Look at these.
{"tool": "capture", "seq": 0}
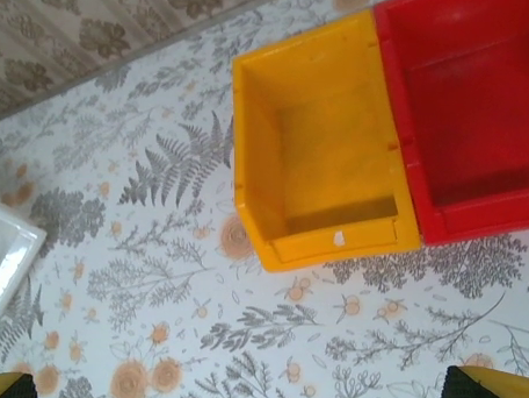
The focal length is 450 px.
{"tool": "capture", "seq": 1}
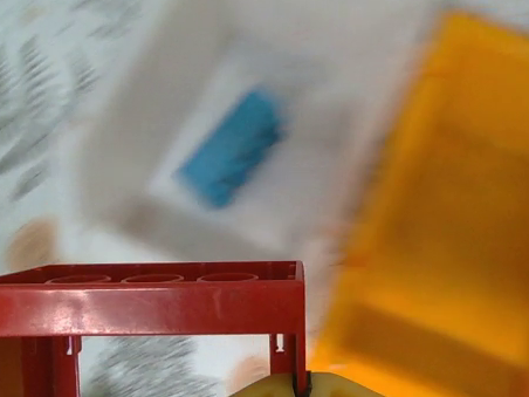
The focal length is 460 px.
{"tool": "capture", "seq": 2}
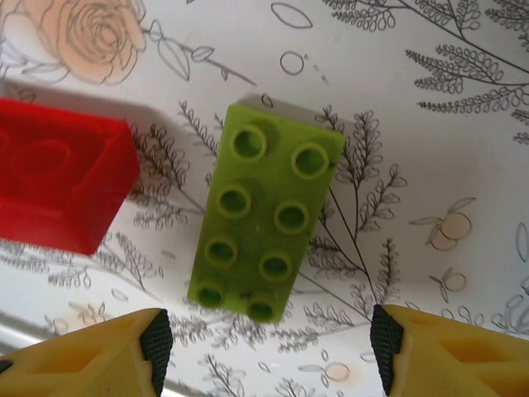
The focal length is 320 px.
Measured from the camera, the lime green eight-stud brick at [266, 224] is 9 centimeters away.
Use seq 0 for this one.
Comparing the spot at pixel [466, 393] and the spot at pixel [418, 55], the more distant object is the spot at pixel [418, 55].
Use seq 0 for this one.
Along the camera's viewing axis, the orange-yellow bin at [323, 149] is 41 centimeters out.
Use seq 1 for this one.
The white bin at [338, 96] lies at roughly 28 centimeters from the camera.
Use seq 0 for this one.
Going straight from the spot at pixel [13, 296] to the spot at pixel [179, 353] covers 25 centimeters.
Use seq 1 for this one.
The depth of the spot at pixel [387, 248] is 25 centimeters.
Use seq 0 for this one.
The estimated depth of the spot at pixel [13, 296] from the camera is 51 centimeters.
